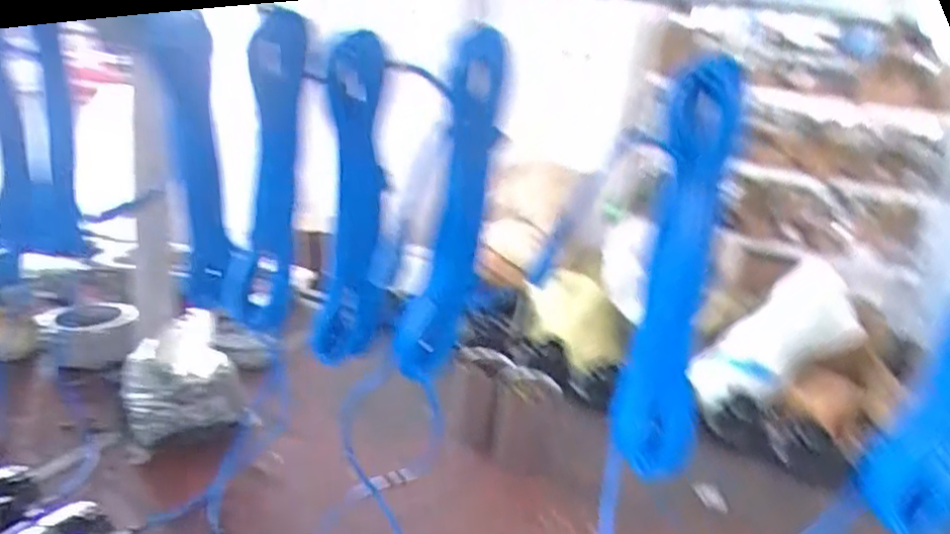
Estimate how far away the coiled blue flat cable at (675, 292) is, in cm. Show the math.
Edge pixels: (707, 54), (643, 476)
Real span ~ 36.9 cm
Span in pixels = sqrt((707 - 643)**2 + (476 - 54)**2) = 427 px
Focal length ~ 740 px
Distance from the camera = focal length * real span / span in pixels = 740 * 36.9 / 427 = 63.9 cm
